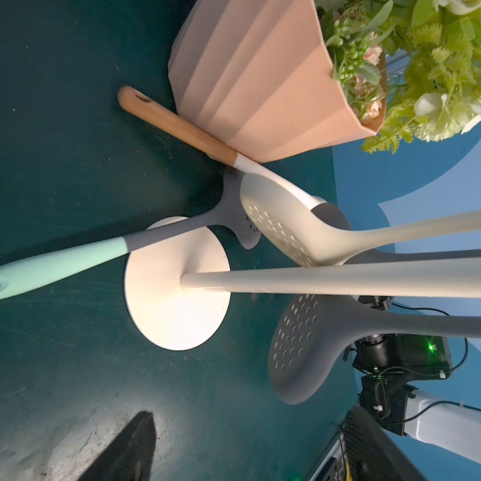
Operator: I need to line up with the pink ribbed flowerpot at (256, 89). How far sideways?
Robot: right: 0.5cm
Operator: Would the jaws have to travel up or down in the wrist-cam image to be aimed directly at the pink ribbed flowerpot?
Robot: up
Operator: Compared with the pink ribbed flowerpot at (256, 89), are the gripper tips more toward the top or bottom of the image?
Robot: bottom
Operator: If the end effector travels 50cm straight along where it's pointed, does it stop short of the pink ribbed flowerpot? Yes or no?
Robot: no
